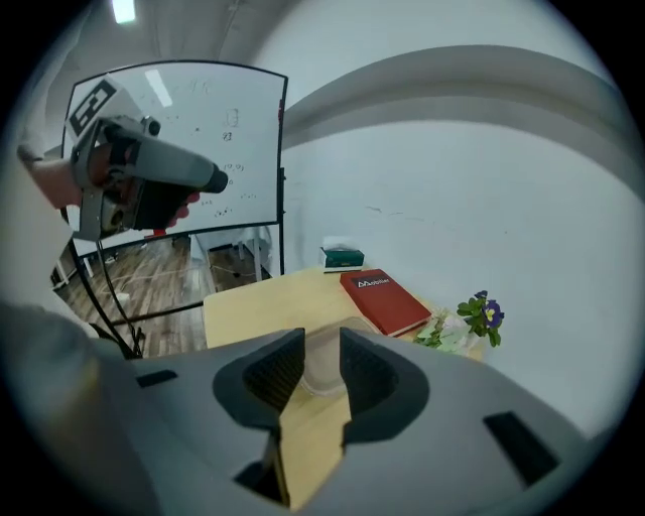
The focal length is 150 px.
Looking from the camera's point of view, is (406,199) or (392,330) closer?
(392,330)

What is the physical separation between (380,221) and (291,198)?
0.695 m

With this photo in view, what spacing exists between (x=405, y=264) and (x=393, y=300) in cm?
18.8

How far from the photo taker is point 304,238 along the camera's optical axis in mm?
990

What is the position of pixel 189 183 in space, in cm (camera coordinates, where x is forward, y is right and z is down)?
(8.9, -10.2, -5.5)

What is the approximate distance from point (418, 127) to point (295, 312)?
0.678 metres

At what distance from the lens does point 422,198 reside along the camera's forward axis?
41.8 centimetres

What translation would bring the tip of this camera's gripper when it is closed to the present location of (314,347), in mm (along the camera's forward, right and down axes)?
(158, -6, 124)

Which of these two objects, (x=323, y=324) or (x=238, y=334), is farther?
(x=323, y=324)

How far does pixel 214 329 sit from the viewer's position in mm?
281

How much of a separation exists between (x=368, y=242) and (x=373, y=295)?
28.0 cm

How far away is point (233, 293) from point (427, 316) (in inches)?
21.11

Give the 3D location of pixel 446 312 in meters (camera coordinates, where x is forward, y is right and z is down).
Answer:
(0.298, 0.309, 0.144)

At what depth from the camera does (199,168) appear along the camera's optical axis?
0.290ft

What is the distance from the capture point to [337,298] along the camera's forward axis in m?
0.430

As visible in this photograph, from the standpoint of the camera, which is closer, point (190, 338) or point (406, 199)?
point (406, 199)

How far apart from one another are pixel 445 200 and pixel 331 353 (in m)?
0.510

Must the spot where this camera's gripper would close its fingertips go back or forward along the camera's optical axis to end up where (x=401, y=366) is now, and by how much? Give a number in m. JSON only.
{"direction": "back", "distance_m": 0.051}

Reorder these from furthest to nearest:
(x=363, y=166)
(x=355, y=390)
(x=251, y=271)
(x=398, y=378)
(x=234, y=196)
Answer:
(x=251, y=271), (x=234, y=196), (x=363, y=166), (x=355, y=390), (x=398, y=378)

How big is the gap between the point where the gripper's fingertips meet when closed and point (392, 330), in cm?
27.5

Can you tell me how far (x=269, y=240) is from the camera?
1.454 metres

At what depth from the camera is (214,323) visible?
0.295 meters

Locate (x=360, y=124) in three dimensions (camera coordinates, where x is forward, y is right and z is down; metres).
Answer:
(0.508, 0.161, -0.546)

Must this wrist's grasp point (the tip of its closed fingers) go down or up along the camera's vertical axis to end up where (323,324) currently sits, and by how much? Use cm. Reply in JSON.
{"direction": "down", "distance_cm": 11.3}

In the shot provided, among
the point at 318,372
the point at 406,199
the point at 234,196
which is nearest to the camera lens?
the point at 318,372

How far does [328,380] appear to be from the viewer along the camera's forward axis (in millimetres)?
203

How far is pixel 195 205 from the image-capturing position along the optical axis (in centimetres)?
56.7
